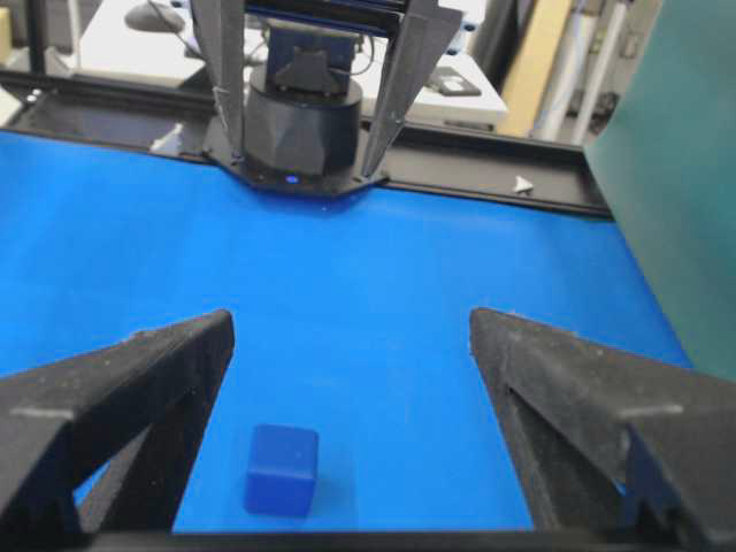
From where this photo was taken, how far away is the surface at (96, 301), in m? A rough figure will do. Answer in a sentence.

The distance from the camera to the surface at (96, 301) is 0.56 m.

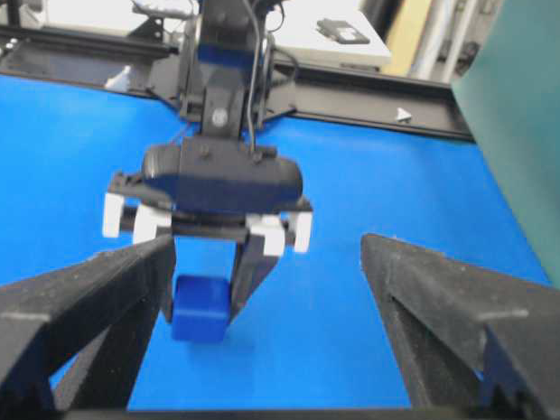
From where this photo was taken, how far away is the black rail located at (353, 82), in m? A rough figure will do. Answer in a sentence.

The distance from the camera to the black rail located at (353, 82) is 0.89 m.

